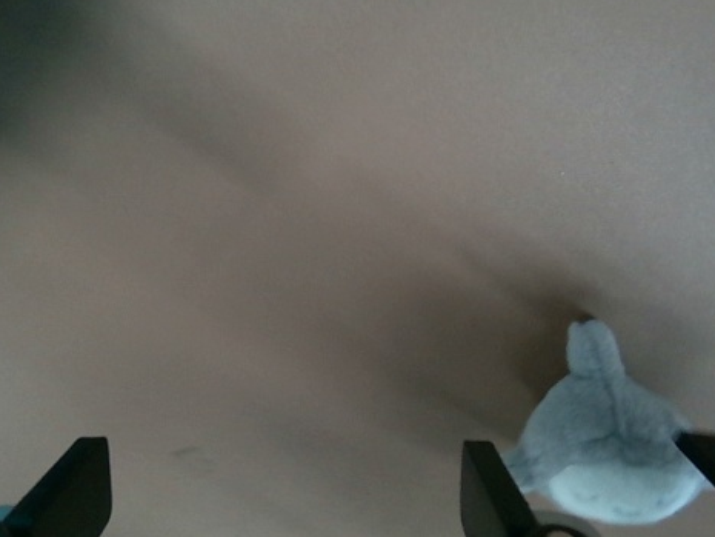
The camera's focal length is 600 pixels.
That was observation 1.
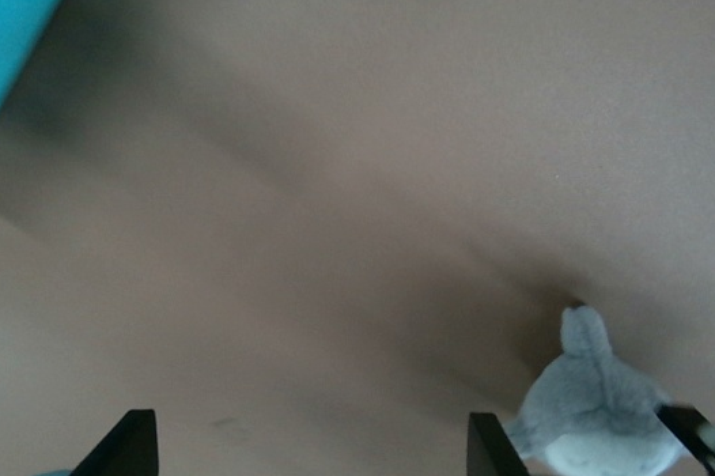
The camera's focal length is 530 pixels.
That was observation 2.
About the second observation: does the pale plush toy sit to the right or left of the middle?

right

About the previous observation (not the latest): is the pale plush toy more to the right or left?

right

